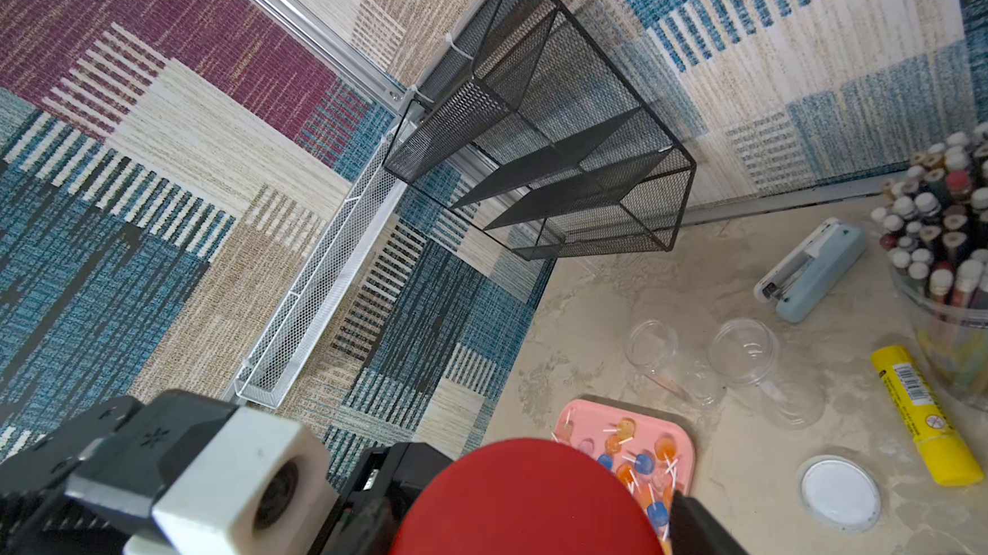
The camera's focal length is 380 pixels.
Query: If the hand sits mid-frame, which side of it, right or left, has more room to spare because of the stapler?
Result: left
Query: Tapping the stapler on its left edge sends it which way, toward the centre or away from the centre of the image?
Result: away from the centre
